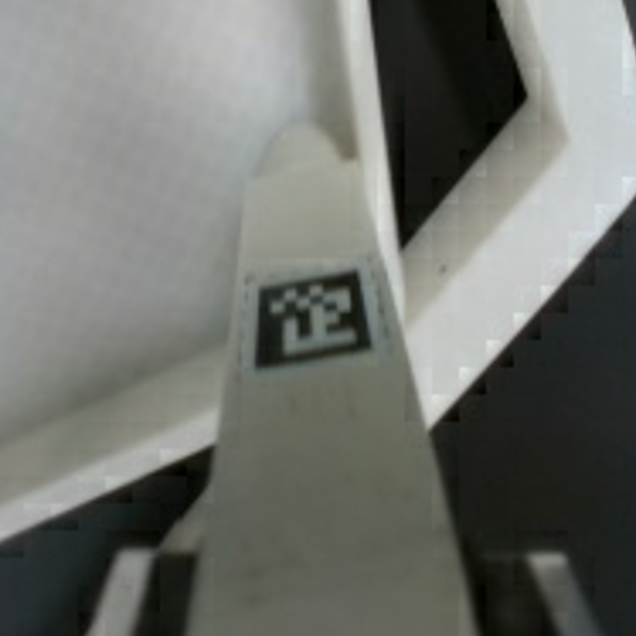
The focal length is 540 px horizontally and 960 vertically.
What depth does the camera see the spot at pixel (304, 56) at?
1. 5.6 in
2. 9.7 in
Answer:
1. 5.6 in
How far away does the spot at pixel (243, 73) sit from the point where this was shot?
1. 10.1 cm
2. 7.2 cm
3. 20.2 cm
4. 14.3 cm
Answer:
4. 14.3 cm
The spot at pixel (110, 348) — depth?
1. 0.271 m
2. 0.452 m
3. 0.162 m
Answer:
3. 0.162 m
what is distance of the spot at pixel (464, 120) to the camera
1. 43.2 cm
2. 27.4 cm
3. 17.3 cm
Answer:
3. 17.3 cm
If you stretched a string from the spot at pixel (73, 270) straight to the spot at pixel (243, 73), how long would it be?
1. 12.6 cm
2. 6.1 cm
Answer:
2. 6.1 cm
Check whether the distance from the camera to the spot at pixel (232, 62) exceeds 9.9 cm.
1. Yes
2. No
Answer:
1. Yes
